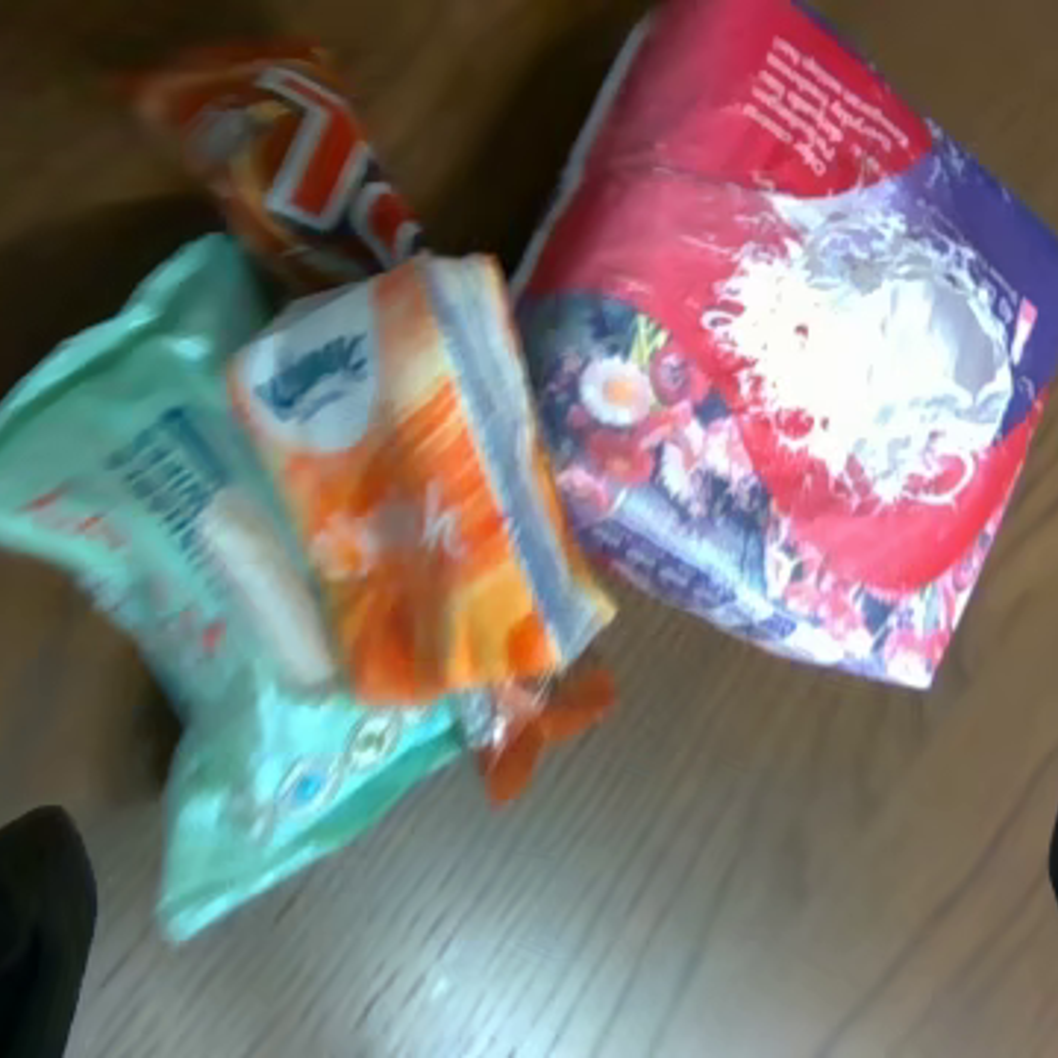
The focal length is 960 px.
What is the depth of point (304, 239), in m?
0.181
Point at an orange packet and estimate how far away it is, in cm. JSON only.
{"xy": [374, 383], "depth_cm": 16.0}
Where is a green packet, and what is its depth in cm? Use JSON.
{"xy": [107, 474], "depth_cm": 17.0}
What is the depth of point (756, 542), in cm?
20.7
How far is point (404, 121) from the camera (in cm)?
22.4
